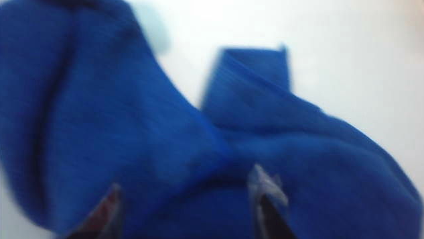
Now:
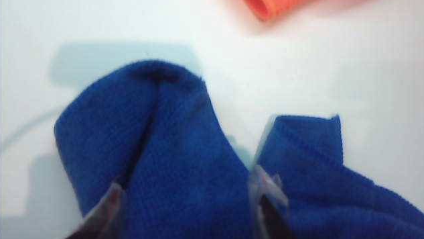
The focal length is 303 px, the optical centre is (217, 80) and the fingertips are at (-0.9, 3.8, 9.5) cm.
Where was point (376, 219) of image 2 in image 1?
[325, 145]
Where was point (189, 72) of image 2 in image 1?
out of view
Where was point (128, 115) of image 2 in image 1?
[40, 45]
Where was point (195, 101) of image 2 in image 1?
[122, 29]
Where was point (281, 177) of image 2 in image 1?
[227, 109]
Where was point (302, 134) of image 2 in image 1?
[248, 65]
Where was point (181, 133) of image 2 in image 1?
[108, 65]
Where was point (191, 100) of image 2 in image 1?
[116, 28]
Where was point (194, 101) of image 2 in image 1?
[121, 30]
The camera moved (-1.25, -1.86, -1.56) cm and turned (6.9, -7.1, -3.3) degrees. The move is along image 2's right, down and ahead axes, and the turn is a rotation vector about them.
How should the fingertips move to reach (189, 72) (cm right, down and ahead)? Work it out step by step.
Match in image 1: out of view, so can't triangulate
Depth by eye ≈ 16.2 cm
Right of the camera = (x − centre x) × depth ÷ focal length = (189 − 217) × 16.2 ÷ 303 = -1.5 cm
Down from the camera = (y − centre y) × depth ÷ focal length = (72 − 80) × 16.2 ÷ 303 = -0.4 cm
Offset = (right, down, depth) − fingertips = (-1.5, -0.4, 16.2) − (-0.9, 3.8, 9.5) = (-0.6, -4.2, 6.7) cm
Would closing now pinch that exact spot? no
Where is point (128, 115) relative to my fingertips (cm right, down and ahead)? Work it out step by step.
Match in image 1: (40, 45)
Lens distortion: small
Without the rotation = (40, 45) rotated by (-6.9, 7.1, 3.3) degrees = (89, 74)
Shift in y = 74 − 115 = -41 px
Pixels from centre = 74 − 80 = -6 px
Depth = (focal length × move down − pixels from centre × move ahead) ÷ shift = (303 × (-1.86) − (-6) × (-1.56)) ÷ (-41) = (-563.58 − 9.36) ÷ (-41) = -572.94 ÷ (-41) = 14.0 cm
Right of the camera = (x − centre x) × depth ÷ focal length = (128 − 217) × 14.0 ÷ 303 = -4.1 cm
Down from the camera = (y − centre y) × depth ÷ focal length = (115 − 80) × 14.0 ÷ 303 = 1.6 cm
Offset = (right, down, depth) − fingertips = (-4.1, 1.6, 14.0) − (-0.9, 3.8, 9.5) = (-3.2, -2.2, 4.5) cm
Would closing now pinch that exact spot? no
